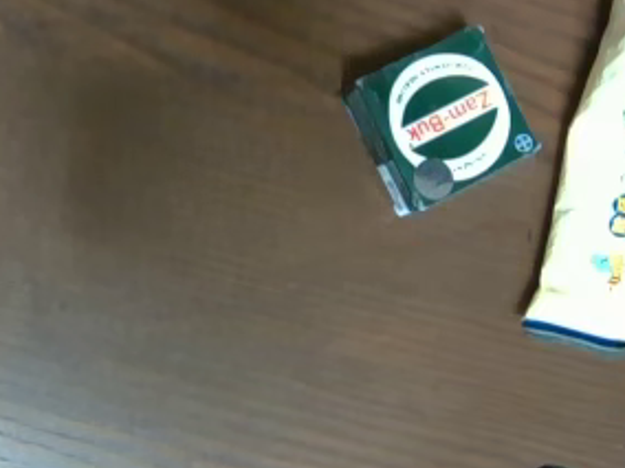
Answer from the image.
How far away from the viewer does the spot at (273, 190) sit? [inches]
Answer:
12.7 inches.
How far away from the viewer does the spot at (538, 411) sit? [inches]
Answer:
13.8 inches.
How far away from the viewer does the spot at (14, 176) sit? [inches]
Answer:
11.3 inches.
